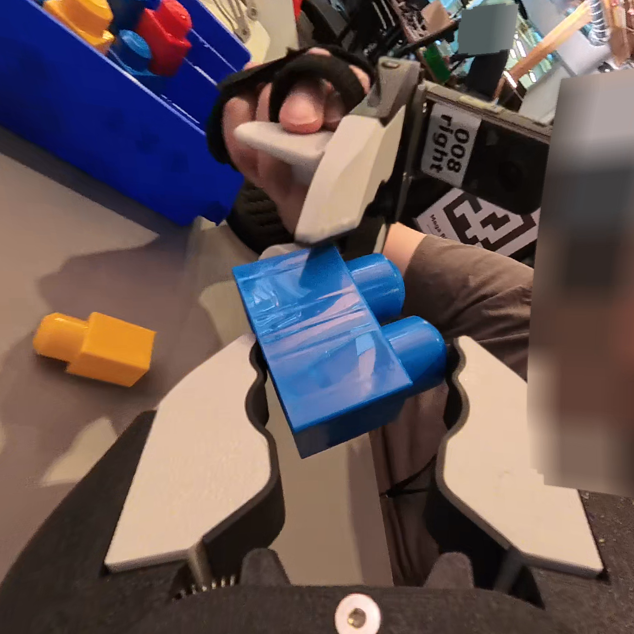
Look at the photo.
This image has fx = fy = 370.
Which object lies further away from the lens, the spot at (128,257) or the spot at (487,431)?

spot at (128,257)

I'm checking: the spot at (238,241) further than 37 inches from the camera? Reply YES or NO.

NO

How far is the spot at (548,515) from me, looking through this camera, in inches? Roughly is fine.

2

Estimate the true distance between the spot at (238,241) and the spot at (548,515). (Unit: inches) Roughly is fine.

17

